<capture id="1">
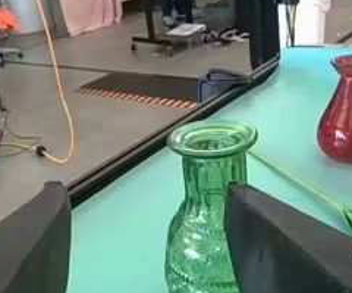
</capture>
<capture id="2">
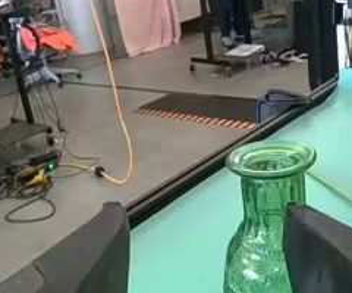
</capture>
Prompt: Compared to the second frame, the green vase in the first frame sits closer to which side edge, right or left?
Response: left

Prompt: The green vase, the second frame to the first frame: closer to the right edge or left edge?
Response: left edge

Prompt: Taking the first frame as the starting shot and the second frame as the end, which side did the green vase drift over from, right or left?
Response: left

